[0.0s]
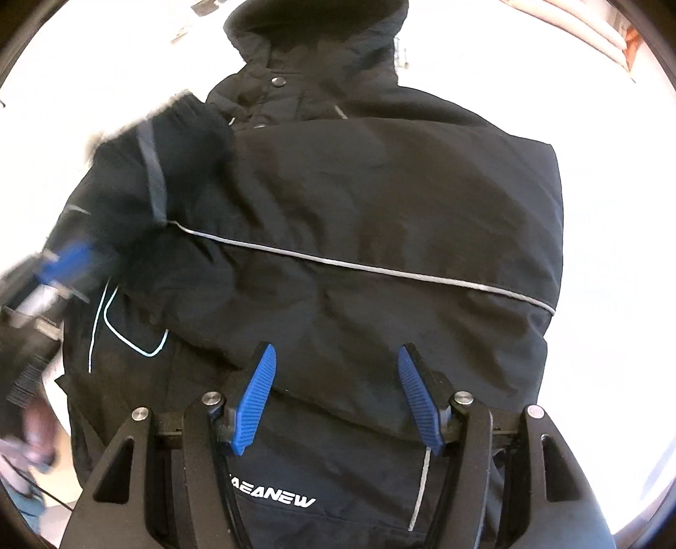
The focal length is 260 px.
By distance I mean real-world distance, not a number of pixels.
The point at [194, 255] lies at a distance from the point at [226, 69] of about 385 mm.
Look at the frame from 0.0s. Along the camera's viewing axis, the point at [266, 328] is 133 mm out.
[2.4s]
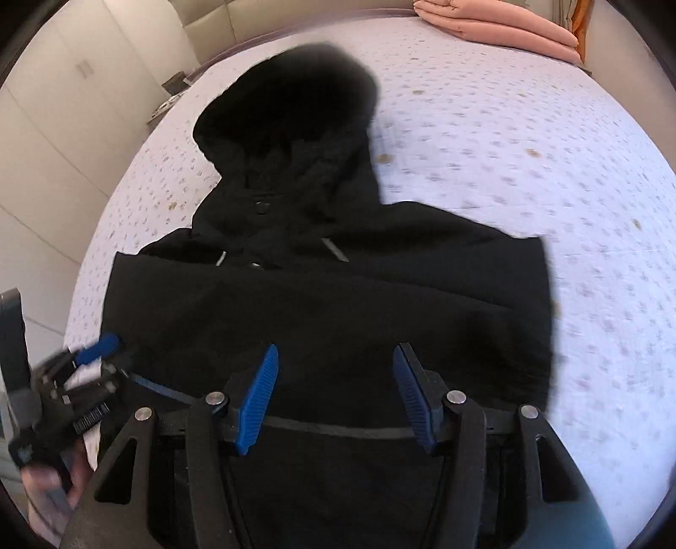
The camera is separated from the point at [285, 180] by 253 mm.
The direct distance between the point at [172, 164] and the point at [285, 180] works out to 398 mm.
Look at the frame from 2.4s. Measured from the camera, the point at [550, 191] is 228 mm away.
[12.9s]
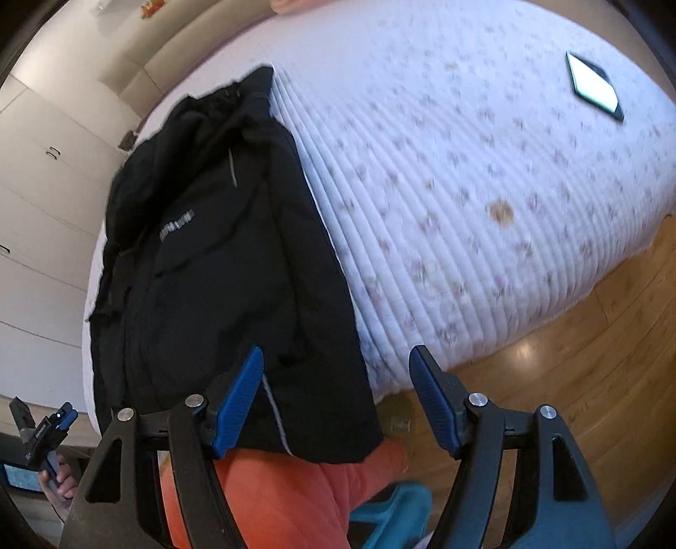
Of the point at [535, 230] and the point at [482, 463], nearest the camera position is the point at [482, 463].
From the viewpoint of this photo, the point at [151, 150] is 319 mm away.
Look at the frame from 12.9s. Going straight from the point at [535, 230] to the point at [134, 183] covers 554 mm.
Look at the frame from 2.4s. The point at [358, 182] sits 248 mm from the camera.
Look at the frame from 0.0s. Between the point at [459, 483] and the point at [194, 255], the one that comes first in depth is the point at [459, 483].
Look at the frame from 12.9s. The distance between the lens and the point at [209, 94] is 371 mm.
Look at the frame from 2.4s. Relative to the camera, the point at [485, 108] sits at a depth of 310 mm.
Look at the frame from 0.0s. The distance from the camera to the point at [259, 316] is 137 mm.
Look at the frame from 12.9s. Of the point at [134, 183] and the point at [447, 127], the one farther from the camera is the point at [134, 183].
